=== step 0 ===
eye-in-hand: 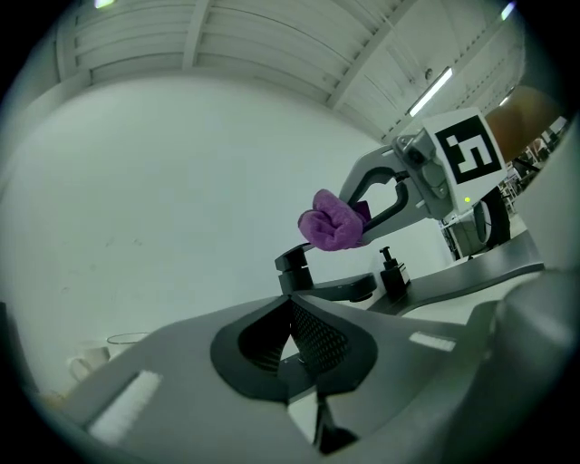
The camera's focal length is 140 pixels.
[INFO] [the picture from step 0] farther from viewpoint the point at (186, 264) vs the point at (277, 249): point at (277, 249)
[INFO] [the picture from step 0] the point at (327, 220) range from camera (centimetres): 13.5
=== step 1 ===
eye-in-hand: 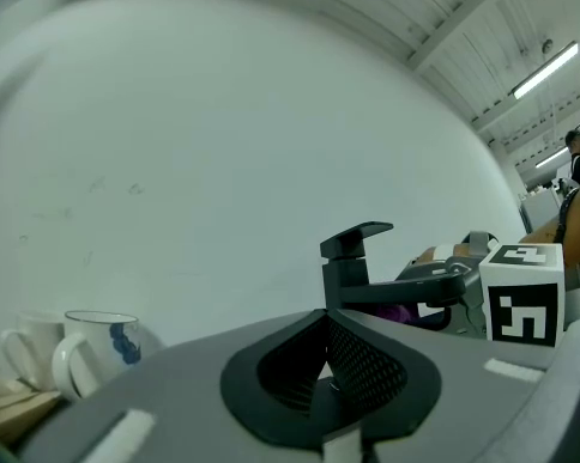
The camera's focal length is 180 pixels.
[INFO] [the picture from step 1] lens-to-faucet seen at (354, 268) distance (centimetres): 18.9
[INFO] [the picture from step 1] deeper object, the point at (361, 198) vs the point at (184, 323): point at (361, 198)
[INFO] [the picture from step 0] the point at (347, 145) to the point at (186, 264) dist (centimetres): 112.4
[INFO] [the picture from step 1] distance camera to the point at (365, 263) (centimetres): 19.4
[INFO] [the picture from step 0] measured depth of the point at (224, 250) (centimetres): 24.1
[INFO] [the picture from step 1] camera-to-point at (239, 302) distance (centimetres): 21.7
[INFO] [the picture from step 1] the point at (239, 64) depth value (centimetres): 35.3
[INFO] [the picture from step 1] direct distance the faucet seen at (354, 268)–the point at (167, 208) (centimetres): 24.4
